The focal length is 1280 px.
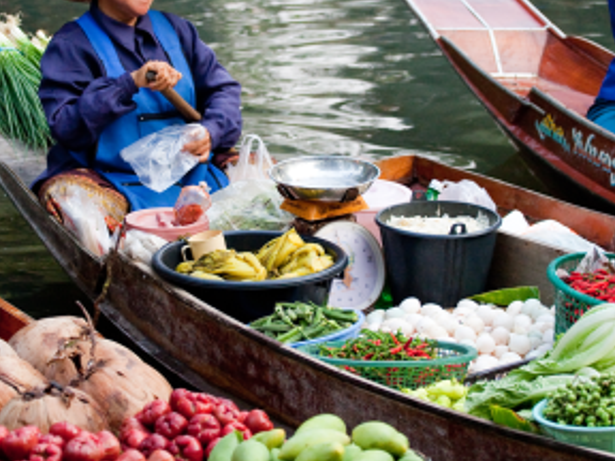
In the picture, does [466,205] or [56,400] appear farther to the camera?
[466,205]

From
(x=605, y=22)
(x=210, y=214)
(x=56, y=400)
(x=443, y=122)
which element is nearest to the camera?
(x=56, y=400)

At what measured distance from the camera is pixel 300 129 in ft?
24.0

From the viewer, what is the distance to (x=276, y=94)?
7843 mm

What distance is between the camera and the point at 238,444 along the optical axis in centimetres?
273

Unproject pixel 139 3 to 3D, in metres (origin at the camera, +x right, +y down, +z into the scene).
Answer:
(-0.61, -0.83, 4.65)

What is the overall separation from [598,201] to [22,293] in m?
2.52

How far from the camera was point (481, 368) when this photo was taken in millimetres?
3762

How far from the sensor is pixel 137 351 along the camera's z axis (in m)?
4.21

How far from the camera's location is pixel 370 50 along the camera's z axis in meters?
8.68

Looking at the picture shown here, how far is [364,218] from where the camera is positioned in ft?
15.2

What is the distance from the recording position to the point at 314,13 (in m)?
9.28

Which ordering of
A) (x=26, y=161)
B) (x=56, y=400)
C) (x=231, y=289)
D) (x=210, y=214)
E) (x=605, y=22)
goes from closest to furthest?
(x=56, y=400)
(x=231, y=289)
(x=210, y=214)
(x=26, y=161)
(x=605, y=22)

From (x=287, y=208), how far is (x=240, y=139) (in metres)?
1.03

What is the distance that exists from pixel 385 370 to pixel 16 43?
10.8 feet

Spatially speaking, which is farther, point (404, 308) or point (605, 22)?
point (605, 22)

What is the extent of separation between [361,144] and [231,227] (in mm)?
2712

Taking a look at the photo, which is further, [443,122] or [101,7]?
[443,122]

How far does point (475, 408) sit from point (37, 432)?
1124mm

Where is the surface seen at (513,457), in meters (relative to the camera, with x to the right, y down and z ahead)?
(0.49, 0.54, 3.12)

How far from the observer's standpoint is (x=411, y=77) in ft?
27.1

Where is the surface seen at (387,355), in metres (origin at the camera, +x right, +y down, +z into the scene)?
(0.22, 0.35, 3.57)

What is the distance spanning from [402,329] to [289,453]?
53.8 inches
